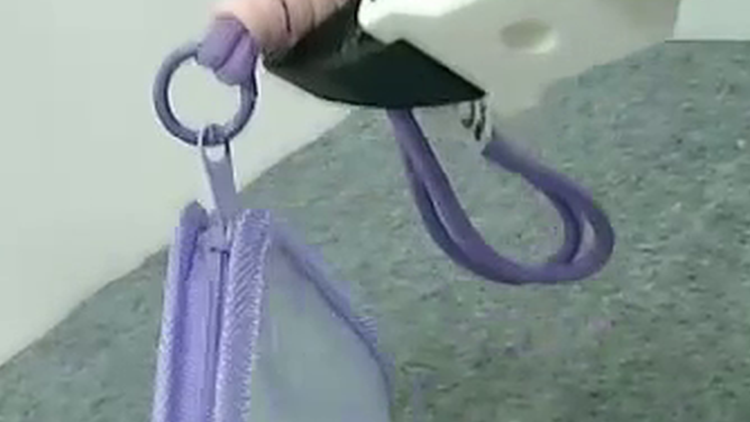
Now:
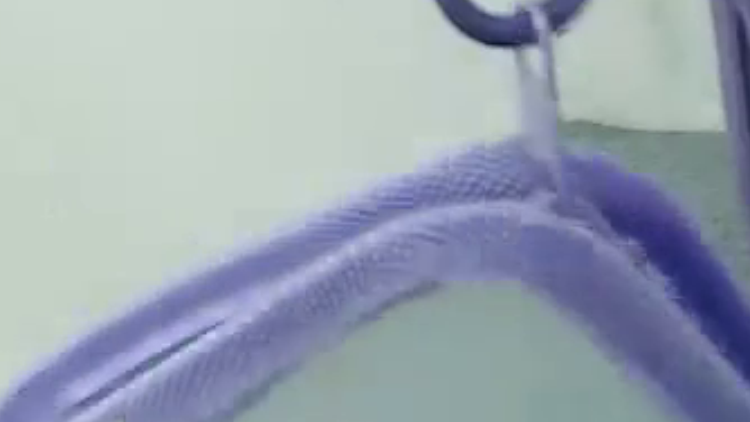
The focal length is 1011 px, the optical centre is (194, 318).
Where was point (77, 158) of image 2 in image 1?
[7, 79]
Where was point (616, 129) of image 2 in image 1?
hidden
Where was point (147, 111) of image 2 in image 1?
[74, 29]
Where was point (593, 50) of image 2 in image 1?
out of view
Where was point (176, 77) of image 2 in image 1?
out of view
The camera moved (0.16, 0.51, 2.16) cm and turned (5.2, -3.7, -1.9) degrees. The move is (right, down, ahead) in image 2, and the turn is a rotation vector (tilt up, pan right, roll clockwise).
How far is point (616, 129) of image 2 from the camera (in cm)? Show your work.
Match in image 1: hidden, so can't triangulate
Estimated depth ≈ 76.8 cm
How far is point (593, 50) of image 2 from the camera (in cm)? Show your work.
Match in image 1: out of view, so can't triangulate
Estimated depth ≈ 74.9 cm
